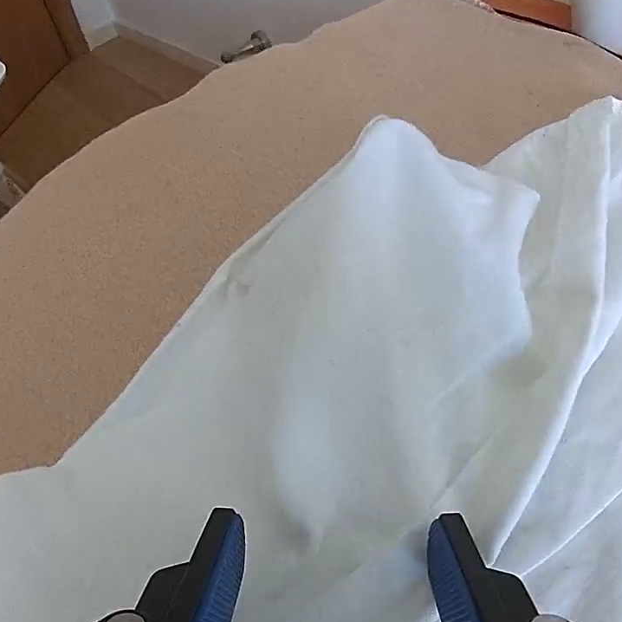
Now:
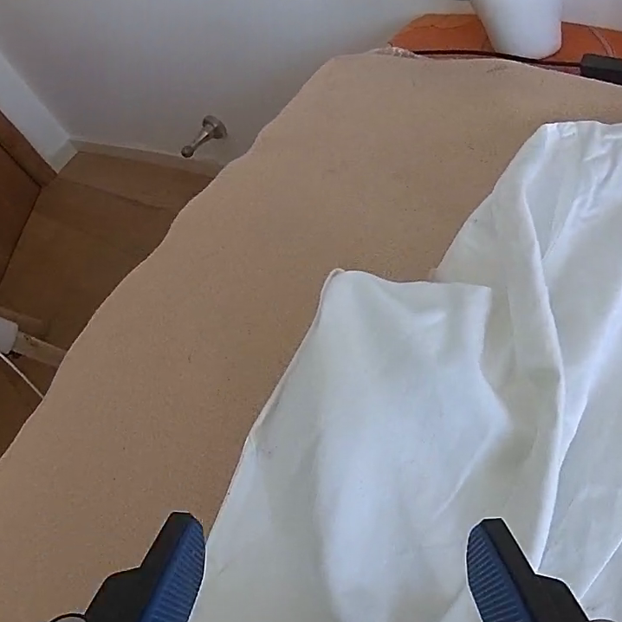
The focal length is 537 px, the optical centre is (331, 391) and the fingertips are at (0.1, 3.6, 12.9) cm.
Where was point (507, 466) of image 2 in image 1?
[514, 381]
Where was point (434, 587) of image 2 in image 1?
[401, 490]
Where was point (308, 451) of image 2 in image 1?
[295, 293]
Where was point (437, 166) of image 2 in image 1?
[491, 97]
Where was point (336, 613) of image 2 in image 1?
[278, 488]
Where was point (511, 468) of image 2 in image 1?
[517, 385]
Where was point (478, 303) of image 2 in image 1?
[527, 204]
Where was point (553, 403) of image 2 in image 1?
[585, 324]
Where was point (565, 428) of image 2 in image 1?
[588, 355]
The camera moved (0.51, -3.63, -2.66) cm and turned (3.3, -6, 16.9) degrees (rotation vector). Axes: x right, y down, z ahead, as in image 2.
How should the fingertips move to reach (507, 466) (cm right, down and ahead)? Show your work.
In image 1: (514, 381)
Lens distortion: small
With the camera's turn undone = (514, 381) rotated by (-3.3, 6, -16.9) degrees = (571, 348)
Shift in y = 348 - 466 = -118 px
Pixels from centre = 348 - 391 = -43 px
Depth = (focal length * move down - pixels from centre * move ahead) / shift = (537 * (-3.63) - (-43) * (-2.66)) / (-118) = (-1949.31 - 114.38) / (-118) = -2063.69 / (-118) = 17.5 cm
Right of the camera ~ 6.0 cm
Down from the camera ~ 2.6 cm
From the fingertips = (right, down, depth) - fingertips = (6.0, 2.6, 17.5) - (0.1, 3.6, 12.9) = (5.9, -1.0, 4.6) cm
Between the fingers? no
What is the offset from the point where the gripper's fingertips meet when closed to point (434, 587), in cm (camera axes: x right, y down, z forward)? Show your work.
In image 1: (401, 490)
Lens distortion: too large to triangulate
Estimated depth ~ 15.9 cm
Right of the camera ~ 3.3 cm
Down from the camera ~ 6.2 cm
From the fingertips = (right, down, depth) - fingertips = (3.3, 6.2, 15.9) - (0.1, 3.6, 12.9) = (3.2, 2.6, 3.0) cm
Between the fingers? no
